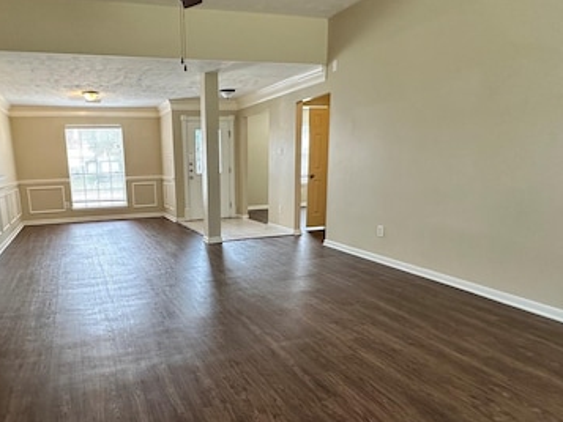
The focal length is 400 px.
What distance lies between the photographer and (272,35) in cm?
537

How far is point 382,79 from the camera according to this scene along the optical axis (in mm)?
4974

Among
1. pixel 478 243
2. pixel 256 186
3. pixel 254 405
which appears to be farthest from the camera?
pixel 256 186

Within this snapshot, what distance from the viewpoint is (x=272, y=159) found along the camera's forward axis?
7.56 m

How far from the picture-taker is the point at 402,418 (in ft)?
6.67

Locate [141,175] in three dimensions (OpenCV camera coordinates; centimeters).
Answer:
(-333, -81, 891)

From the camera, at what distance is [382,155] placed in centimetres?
502

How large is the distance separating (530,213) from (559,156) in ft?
1.50

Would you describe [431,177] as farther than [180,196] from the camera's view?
No

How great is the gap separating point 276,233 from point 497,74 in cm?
393

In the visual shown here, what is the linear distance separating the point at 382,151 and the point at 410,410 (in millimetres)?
3382

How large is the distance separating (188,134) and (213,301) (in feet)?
17.7

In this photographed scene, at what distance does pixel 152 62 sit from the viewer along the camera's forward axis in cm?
481

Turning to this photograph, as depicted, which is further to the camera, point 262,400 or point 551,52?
point 551,52

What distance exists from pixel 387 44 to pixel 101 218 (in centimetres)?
664

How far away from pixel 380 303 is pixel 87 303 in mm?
2650

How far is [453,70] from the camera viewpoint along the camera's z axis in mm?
4216

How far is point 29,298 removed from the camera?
340 centimetres

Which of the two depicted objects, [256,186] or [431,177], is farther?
[256,186]

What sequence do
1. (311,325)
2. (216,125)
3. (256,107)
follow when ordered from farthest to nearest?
1. (256,107)
2. (216,125)
3. (311,325)

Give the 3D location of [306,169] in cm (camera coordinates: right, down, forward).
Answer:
(35, -73, 775)

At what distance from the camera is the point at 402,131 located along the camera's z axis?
474 cm

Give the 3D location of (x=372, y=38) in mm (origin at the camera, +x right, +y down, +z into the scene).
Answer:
(931, -1920, 5066)
